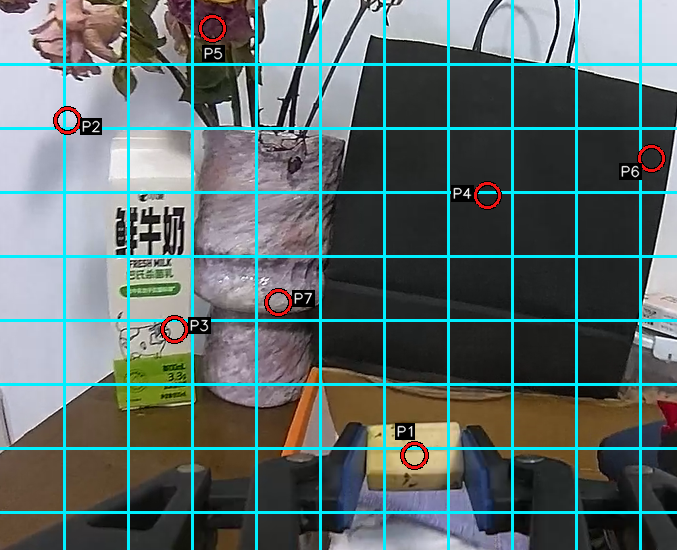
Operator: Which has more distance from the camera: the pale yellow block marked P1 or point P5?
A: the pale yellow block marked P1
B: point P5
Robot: B
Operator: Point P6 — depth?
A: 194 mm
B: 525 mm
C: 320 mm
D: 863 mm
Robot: C
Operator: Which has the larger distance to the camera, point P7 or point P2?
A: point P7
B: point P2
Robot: B
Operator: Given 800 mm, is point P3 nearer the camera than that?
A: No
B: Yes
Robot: B
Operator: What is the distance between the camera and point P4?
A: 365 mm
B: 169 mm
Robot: A
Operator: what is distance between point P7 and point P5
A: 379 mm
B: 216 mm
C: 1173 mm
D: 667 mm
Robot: B
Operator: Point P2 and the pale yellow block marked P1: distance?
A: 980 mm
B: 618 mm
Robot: B
